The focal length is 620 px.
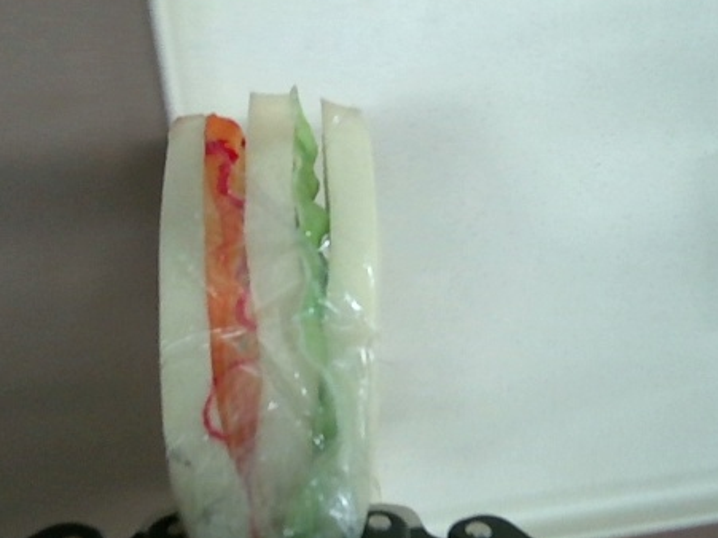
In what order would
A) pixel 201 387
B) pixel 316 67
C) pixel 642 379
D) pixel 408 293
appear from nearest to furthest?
pixel 201 387 < pixel 316 67 < pixel 408 293 < pixel 642 379

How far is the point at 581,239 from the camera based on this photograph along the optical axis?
24.0cm

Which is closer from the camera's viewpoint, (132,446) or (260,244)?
(260,244)

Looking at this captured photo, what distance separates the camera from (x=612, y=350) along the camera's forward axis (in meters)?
0.255

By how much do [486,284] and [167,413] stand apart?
159 millimetres

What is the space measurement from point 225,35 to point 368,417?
151mm

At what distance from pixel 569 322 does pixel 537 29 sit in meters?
0.115

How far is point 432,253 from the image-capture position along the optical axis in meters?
0.236

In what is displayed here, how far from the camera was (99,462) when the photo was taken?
9.88 inches

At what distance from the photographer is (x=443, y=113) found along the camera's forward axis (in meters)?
0.222

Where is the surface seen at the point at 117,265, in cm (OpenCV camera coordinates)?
(-8.9, -0.2, 23.0)

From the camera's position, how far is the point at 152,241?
22.9 cm

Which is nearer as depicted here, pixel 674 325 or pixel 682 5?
pixel 682 5

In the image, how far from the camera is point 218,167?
118mm

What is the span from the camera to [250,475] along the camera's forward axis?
0.105 meters

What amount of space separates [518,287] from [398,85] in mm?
91

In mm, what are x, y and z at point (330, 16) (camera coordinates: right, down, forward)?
(-10, -87, 209)

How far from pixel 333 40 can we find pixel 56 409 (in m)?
0.175

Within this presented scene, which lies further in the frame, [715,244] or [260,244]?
[715,244]

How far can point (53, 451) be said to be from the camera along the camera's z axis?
0.248 m

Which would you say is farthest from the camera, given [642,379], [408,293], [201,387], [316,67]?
[642,379]

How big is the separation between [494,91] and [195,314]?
15.5 cm

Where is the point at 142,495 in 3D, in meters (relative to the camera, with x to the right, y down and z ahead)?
(-0.088, 0.092, 0.257)
